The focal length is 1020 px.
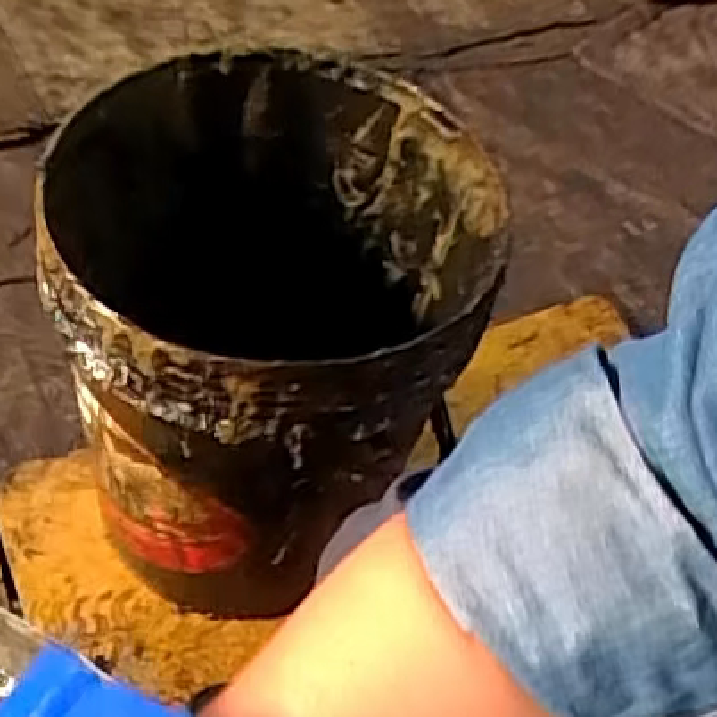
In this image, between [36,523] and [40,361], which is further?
[40,361]

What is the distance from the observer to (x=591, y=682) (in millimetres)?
295

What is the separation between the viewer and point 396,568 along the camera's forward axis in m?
0.312

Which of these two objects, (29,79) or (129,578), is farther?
(29,79)

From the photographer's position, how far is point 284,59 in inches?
27.51

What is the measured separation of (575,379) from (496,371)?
654 millimetres

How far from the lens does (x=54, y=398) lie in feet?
2.954

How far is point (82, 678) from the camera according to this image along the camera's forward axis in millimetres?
281

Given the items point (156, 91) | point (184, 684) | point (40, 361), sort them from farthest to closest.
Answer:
1. point (40, 361)
2. point (184, 684)
3. point (156, 91)

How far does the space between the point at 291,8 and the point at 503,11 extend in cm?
26.4

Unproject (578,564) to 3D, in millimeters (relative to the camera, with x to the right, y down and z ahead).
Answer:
(62, 58, 290)

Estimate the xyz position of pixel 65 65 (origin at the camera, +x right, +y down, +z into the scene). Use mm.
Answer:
(-313, -311, 1091)

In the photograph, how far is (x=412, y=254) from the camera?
30.02 inches

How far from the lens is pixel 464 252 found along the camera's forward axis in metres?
0.706

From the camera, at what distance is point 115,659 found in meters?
0.772

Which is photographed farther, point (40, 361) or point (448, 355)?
point (40, 361)

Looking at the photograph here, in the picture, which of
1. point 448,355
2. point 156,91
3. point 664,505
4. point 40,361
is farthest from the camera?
point 40,361

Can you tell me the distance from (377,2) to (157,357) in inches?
28.89

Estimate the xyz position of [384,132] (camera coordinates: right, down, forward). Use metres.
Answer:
(0.017, -0.155, 0.725)

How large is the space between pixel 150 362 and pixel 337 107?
259 mm

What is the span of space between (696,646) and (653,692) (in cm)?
2.2

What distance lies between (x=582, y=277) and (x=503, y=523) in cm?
81.2

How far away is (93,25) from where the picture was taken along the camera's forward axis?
1.117 meters
